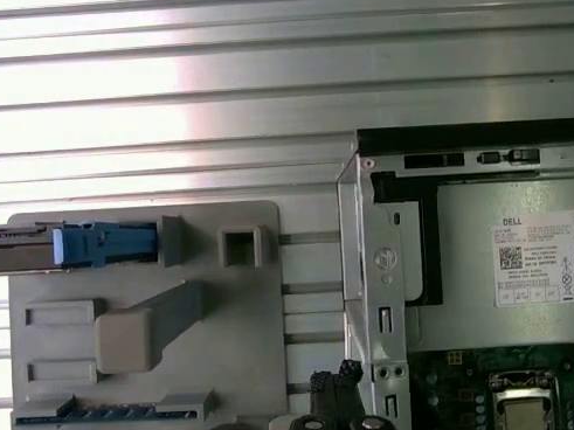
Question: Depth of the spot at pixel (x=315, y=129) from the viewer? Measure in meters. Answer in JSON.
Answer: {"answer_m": 0.370}

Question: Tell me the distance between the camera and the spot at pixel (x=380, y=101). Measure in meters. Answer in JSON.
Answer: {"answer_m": 0.367}

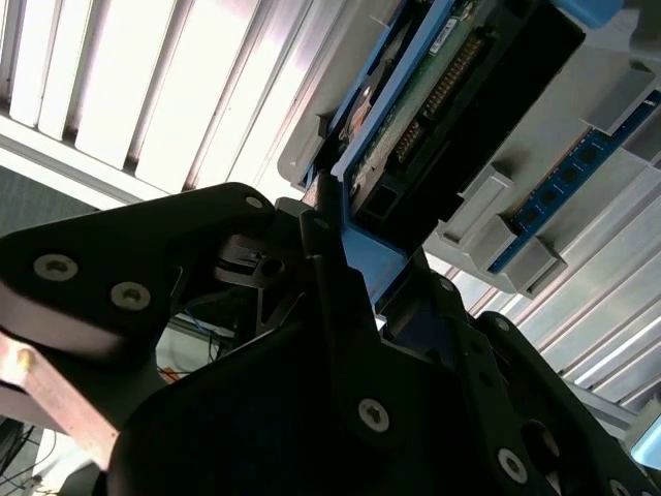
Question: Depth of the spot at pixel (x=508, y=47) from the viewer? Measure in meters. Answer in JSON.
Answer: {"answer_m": 0.093}

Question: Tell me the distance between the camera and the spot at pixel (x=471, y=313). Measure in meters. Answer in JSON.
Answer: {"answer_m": 0.334}

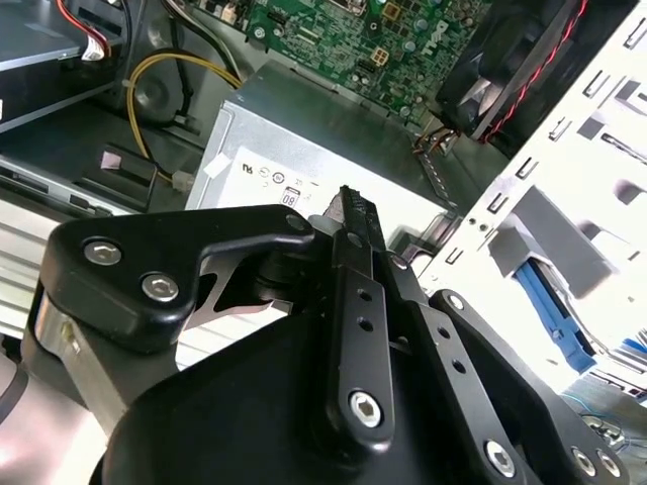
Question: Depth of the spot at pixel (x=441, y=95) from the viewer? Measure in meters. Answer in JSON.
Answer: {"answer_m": 0.269}

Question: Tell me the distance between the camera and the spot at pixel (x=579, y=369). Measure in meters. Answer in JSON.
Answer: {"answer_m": 0.281}

